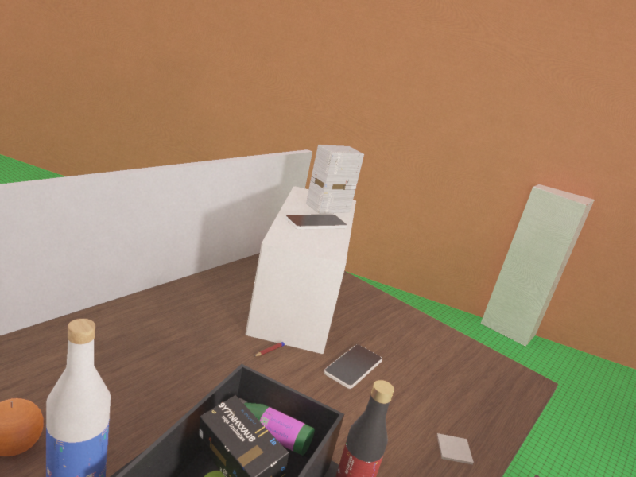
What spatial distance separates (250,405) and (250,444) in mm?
115

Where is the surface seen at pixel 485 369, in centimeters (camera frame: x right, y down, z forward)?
(40.7, 31.8, 129.1)

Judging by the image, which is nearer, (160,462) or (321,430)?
(160,462)

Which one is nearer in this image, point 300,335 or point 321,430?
point 321,430

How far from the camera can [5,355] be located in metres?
1.00

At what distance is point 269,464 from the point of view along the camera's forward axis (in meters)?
0.73

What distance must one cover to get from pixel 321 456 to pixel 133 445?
31.6cm

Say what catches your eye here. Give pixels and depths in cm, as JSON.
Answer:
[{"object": "box", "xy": [334, 179], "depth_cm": 133.8}, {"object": "bottle", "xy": [283, 428], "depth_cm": 82.7}, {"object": "phone", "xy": [316, 222], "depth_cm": 128.2}]

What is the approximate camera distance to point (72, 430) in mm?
664

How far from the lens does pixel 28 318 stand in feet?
3.55

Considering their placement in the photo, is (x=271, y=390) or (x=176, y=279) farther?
(x=176, y=279)

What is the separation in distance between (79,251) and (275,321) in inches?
17.44

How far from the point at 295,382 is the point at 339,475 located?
29.5 centimetres

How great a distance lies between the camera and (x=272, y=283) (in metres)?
1.16

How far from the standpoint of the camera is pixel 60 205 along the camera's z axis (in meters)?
1.04

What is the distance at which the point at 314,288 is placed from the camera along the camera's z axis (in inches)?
45.36

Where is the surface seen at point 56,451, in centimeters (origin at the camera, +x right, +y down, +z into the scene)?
(-33.4, 27.2, 67.9)

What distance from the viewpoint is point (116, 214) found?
3.773ft
